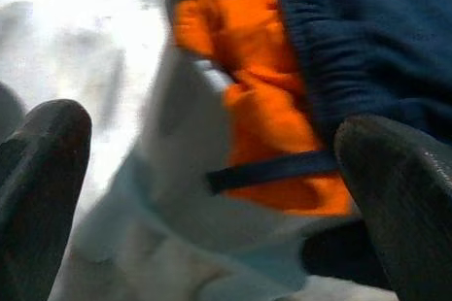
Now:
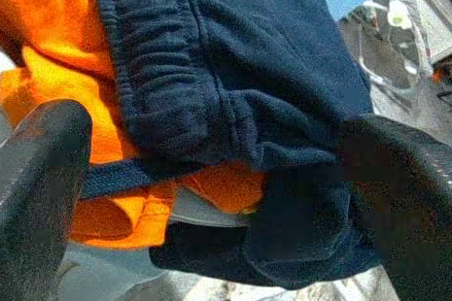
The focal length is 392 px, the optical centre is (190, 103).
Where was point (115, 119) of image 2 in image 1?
[306, 121]
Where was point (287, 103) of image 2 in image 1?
[451, 108]
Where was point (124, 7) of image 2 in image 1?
[310, 39]
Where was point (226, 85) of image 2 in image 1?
[398, 95]
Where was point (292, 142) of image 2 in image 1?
out of view
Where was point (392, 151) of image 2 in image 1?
on the gripper
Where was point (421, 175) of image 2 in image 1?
on the gripper
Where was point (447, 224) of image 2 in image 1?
on the gripper
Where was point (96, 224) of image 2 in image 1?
[295, 197]
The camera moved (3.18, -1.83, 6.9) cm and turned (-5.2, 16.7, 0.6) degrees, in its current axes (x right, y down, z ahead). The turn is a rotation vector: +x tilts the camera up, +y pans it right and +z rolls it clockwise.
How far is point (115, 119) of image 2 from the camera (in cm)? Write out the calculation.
In image 1: (306, 121)
Lens distortion: small
With the camera's turn undone = (306, 121) rotated by (5.2, -16.7, -0.6) degrees = (188, 85)
Parallax in x = 188 − 115 = 73 px
Pixels from centre = 188 − 190 = -2 px
Depth = (focal length × move right − pixels from centre × move ahead) / parallax = (392 × 3.18 − (-2) × 6.9) / 73 = (1246.56 − (-13.8)) / 73 = 1260.36 / 73 = 17.3 cm
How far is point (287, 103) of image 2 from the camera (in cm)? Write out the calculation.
In image 1: (451, 108)
Lens distortion: small
With the camera's turn undone = (451, 108) rotated by (5.2, -16.7, -0.6) degrees = (310, 72)
Parallax in y = 72 − 103 = -31 px
Pixels from centre = 72 − 103 = -31 px
Depth = (focal length × move down − pixels from centre × move ahead) / parallax = (392 × (-1.83) − (-31) × 6.9) / (-31) = (-717.36 − (-213.9)) / (-31) = -503.46 / (-31) = 16.2 cm
